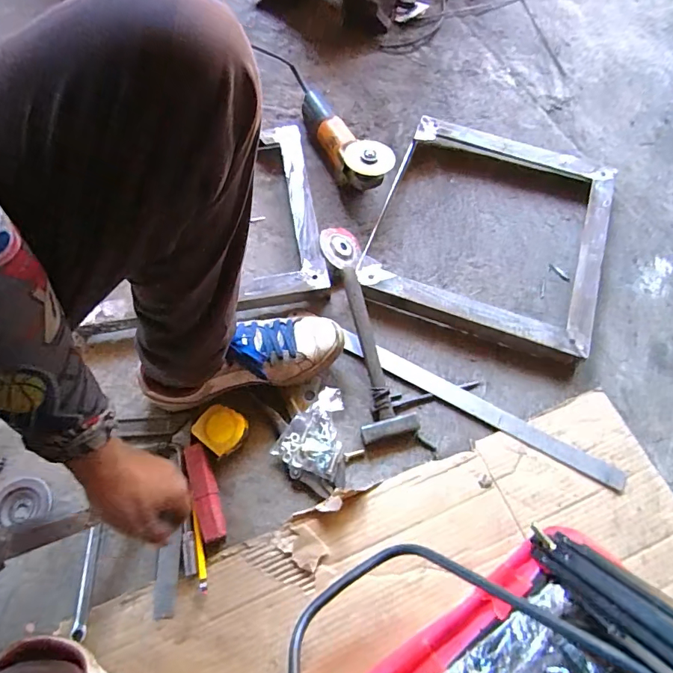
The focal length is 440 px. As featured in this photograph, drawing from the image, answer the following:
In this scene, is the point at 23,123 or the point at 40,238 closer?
the point at 23,123

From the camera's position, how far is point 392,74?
0.969 meters

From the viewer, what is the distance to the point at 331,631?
526mm

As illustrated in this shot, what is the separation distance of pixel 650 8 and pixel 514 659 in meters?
1.479

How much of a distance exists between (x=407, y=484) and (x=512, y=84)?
34.42 inches

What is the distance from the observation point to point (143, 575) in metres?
0.556

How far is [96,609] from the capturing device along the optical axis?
53.1cm

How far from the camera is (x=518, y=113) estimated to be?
3.008ft

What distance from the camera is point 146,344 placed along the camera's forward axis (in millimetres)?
506

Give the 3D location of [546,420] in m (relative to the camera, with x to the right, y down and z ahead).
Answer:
(0.304, 0.122, 0.642)

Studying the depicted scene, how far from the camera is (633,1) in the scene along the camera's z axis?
113.8 centimetres

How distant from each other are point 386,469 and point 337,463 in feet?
0.228

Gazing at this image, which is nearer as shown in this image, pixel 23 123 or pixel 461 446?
pixel 23 123

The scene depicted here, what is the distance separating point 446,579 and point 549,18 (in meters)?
1.280

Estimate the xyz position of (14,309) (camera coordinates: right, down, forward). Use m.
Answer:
(-0.198, -0.017, 0.273)

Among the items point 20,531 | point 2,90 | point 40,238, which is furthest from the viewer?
point 20,531

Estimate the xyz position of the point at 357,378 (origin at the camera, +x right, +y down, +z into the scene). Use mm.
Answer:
(31, 64, 672)

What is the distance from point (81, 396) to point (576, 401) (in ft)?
2.077

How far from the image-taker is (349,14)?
1062 mm

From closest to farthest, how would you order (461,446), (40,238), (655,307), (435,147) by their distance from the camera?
1. (40,238)
2. (461,446)
3. (655,307)
4. (435,147)

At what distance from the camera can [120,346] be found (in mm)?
691

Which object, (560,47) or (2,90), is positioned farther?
(560,47)

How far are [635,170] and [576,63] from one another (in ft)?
1.125
